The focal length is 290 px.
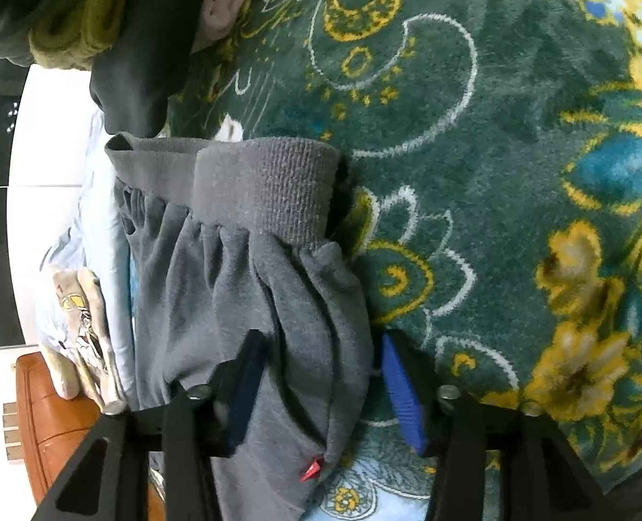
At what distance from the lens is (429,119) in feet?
0.323

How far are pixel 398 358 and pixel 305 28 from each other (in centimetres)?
17.9

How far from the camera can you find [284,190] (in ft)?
0.375

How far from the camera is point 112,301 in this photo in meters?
0.437

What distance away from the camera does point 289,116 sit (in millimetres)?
146

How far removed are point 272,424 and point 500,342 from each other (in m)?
0.110

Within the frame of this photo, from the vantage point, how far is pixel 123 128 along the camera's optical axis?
0.201 meters

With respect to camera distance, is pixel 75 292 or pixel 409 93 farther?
pixel 75 292

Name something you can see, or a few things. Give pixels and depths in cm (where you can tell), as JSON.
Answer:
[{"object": "small red tag", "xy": [311, 471], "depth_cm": 12.8}, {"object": "wooden cabinet", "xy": [51, 419]}]

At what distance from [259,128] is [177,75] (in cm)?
8.9

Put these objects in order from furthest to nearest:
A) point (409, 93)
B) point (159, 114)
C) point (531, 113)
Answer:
1. point (159, 114)
2. point (409, 93)
3. point (531, 113)

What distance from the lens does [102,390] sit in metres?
0.537

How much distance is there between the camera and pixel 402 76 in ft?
0.336

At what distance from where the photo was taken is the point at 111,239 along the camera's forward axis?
1.306 feet

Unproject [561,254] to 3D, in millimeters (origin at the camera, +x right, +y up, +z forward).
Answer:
(80, 2, 74)

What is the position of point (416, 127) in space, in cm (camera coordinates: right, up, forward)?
(3.8, 5.2, 10.2)
